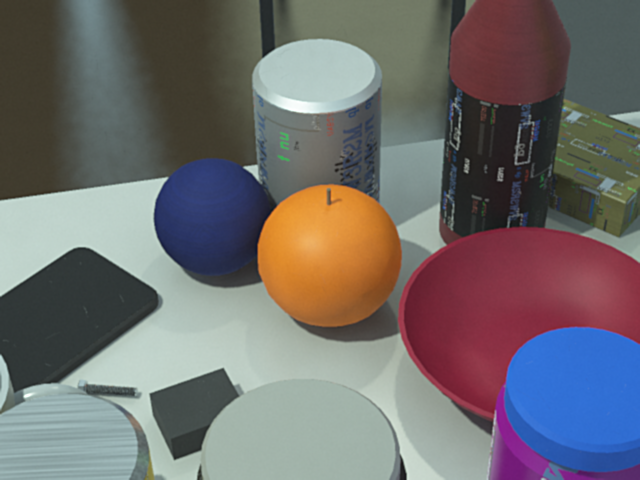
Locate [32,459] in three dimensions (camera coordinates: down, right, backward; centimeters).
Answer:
(8.6, -11.2, -45.9)

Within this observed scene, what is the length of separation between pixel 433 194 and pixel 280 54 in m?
0.14

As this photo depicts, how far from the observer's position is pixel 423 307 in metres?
0.65

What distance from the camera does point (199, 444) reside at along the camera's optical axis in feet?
1.96

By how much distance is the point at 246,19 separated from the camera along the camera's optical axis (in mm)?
2562

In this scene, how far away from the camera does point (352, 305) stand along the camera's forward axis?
0.63 metres

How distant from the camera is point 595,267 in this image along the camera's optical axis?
666 mm

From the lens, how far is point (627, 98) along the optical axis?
2.31m

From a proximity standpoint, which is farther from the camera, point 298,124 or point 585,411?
point 298,124

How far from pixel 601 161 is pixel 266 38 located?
1.69 meters

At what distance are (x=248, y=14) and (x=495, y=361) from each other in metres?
2.04

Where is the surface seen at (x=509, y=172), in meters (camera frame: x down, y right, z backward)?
(-0.038, 0.106, -0.658)

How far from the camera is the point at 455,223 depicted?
0.70m

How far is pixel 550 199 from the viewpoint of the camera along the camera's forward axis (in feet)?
2.42

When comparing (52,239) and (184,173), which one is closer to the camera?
(184,173)

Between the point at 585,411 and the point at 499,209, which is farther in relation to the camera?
the point at 499,209

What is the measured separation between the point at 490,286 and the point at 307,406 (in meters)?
0.22
